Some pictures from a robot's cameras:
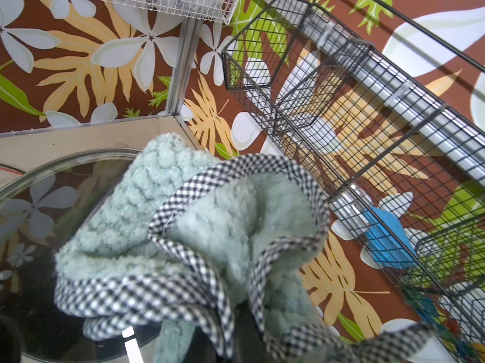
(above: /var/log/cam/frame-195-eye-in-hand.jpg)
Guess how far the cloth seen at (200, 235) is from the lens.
Approx. 3.1 inches
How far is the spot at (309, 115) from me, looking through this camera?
Approx. 15.7 inches
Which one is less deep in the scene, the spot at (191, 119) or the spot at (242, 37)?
The spot at (242, 37)
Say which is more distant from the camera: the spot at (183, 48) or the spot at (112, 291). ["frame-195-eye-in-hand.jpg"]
The spot at (183, 48)
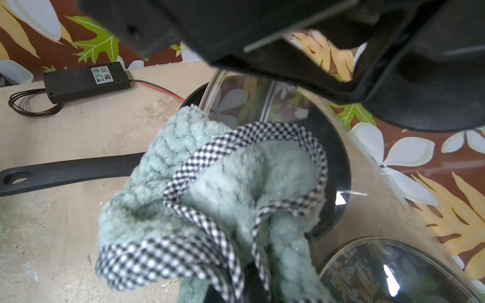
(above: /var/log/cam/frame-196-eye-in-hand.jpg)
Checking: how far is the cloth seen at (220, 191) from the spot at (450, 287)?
Approx. 16.0 inches
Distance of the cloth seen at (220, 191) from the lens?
Approx. 3.2 inches
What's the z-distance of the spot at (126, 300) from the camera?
Approx. 9.8 inches
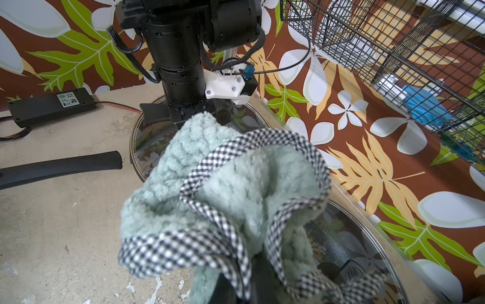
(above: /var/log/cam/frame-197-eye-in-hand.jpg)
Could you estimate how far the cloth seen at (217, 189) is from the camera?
Approx. 3.1 inches
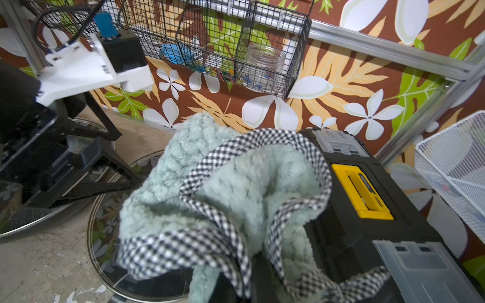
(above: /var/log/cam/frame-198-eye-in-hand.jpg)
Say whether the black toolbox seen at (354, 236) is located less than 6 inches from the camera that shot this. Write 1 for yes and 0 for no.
0
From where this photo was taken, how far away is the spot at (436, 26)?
Approx. 13.5 inches
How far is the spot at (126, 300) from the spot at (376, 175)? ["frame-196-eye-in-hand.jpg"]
Approx. 21.2 inches
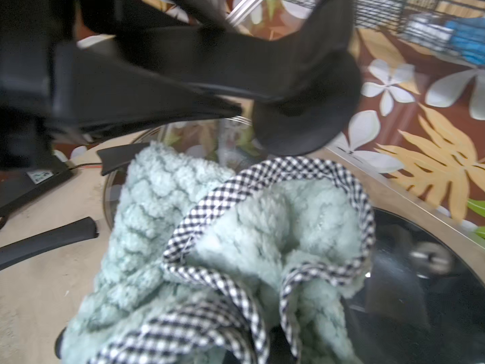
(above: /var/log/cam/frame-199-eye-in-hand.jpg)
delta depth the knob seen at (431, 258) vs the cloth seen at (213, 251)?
Approx. 9.2 inches
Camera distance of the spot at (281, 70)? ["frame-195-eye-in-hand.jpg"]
Approx. 16.1 inches
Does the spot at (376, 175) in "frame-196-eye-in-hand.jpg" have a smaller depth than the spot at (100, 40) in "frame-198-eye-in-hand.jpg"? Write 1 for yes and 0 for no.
0
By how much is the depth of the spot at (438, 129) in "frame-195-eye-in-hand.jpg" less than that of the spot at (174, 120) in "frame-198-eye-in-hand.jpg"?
15.1 inches
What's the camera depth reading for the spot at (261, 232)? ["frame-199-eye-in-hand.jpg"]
Approx. 3.0 inches
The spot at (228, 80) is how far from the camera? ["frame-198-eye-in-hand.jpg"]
Approx. 14.4 inches
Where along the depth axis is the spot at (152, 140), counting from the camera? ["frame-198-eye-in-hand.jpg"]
Approx. 23.0 inches
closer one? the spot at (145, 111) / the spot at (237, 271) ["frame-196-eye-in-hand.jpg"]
The spot at (237, 271)
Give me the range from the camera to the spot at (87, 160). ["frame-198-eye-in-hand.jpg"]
Approx. 5.6 inches
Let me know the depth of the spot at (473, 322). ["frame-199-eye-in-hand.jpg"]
Approx. 10.7 inches
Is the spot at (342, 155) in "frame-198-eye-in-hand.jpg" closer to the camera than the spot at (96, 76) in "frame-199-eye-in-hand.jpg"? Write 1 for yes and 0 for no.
0
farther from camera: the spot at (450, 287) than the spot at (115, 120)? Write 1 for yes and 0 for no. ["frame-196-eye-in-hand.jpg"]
0
